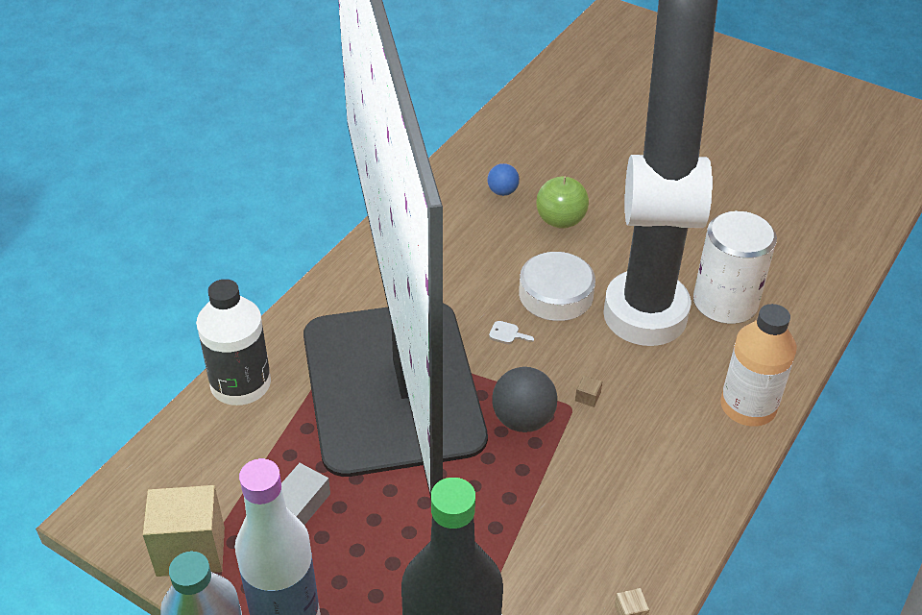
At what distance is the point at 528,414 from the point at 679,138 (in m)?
0.308

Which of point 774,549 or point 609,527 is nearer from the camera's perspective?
point 609,527

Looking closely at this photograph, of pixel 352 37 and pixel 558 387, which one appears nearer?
pixel 352 37

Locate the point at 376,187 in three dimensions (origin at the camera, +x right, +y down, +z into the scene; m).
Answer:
(-0.076, -0.108, 1.068)

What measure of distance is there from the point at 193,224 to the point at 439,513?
2057mm

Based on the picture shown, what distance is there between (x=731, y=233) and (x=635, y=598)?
1.389ft

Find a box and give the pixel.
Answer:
(183, 526)

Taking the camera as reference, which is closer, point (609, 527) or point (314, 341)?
point (609, 527)

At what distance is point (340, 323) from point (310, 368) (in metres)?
0.072

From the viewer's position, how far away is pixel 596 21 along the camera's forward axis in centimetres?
175.9

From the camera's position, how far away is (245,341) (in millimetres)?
1176

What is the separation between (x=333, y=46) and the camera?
3.245 meters

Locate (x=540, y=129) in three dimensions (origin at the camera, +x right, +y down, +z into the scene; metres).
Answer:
(0.106, -0.238, 1.574)

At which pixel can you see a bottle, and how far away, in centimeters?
(759, 368), 116.3 centimeters

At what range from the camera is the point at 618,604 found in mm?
1063

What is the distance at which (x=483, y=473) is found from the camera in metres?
1.178

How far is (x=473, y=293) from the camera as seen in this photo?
135.6cm

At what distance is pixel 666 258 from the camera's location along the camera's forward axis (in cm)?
123.1

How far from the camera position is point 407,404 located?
1.227m
